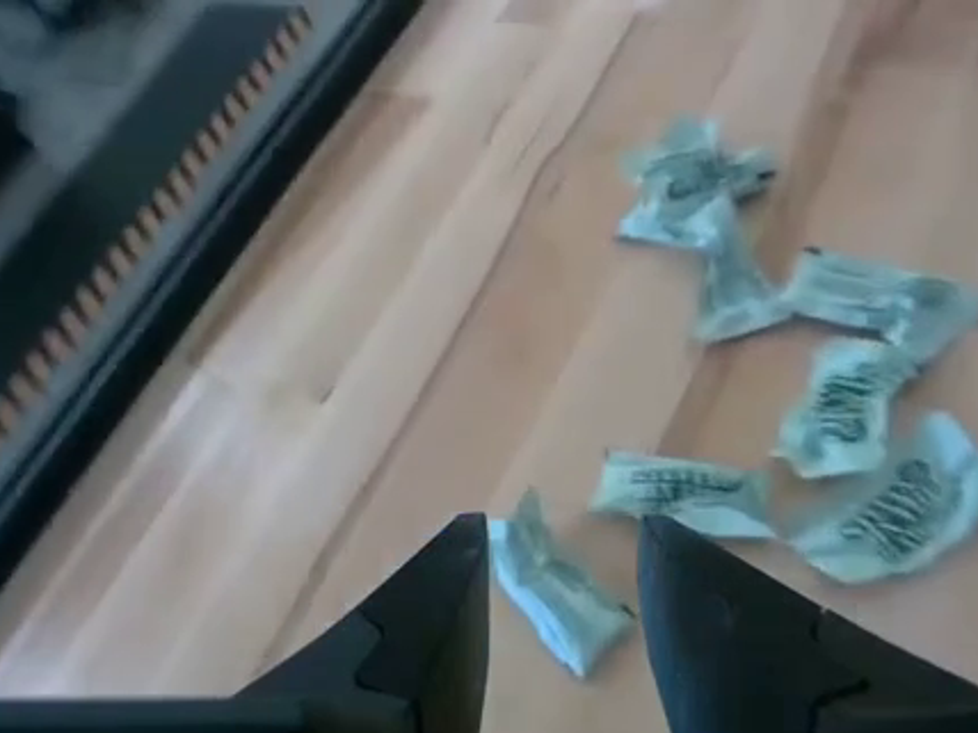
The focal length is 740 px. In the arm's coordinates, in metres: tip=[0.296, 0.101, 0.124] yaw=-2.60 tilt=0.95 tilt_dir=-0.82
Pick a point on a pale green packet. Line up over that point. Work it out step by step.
Pale green packet: pixel (835, 425)
Where the gripper would land: (657, 708)
Error right in the image ~ 0.062 m
Error up in the image ~ 0.072 m
Image right, in the arm's axes = (cos(yaw), sin(yaw)) = (cos(-2.60), sin(-2.60)) = (-0.857, -0.516)
Image up, in the arm's axes = (-sin(yaw), cos(yaw)) = (0.516, -0.857)
Move = error right * image right + error up * image up = 0.062 * (-0.857, -0.516) + 0.072 * (0.516, -0.857) = (-0.016, -0.094) m
Target = tip + move = (0.296, 0.101) + (-0.016, -0.094) = (0.280, 0.007) m
Distance to move = sqrt((-0.016)**2 + (-0.094)**2) = 0.095 m
Lined up to begin with (within 0.02 m)? 0.095 >= 0.02, so no
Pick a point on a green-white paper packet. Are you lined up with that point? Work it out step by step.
Green-white paper packet: pixel (894, 521)
Where the gripper would land: (657, 708)
Error right in the image ~ 0.072 m
Error up in the image ~ 0.043 m
Image right, in the arm's axes = (cos(yaw), sin(yaw)) = (cos(-2.60), sin(-2.60)) = (-0.857, -0.516)
Image up, in the arm's axes = (-sin(yaw), cos(yaw)) = (0.516, -0.857)
Move = error right * image right + error up * image up = 0.072 * (-0.857, -0.516) + 0.043 * (0.516, -0.857) = (-0.040, -0.074) m
Target = tip + move = (0.296, 0.101) + (-0.040, -0.074) = (0.256, 0.027) m
Distance to move = sqrt((-0.040)**2 + (-0.074)**2) = 0.084 m
Lined up (within 0.02 m)? 0.084 >= 0.02, so no
